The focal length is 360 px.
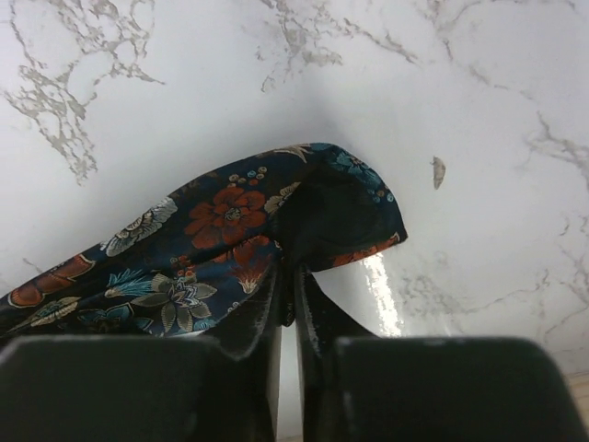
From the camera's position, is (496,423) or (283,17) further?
(283,17)

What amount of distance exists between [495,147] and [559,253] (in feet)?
0.169

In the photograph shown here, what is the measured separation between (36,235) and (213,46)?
114mm

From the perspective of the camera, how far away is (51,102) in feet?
0.493

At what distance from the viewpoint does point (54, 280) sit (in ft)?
0.506

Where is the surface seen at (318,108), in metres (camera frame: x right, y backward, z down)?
(0.010, -0.144, -0.046)

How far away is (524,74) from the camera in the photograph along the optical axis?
0.137m

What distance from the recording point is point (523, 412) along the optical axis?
1.19 inches

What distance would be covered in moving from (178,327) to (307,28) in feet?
0.450

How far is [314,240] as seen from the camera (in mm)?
149

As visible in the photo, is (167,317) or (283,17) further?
(167,317)

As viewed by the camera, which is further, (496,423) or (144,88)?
(144,88)

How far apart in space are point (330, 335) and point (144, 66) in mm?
130

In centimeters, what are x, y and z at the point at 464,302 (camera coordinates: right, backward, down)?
(7.3, -15.2, 3.4)

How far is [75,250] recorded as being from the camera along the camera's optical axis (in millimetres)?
160

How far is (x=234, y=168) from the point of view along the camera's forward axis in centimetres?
14.6

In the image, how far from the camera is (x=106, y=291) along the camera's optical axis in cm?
15.7
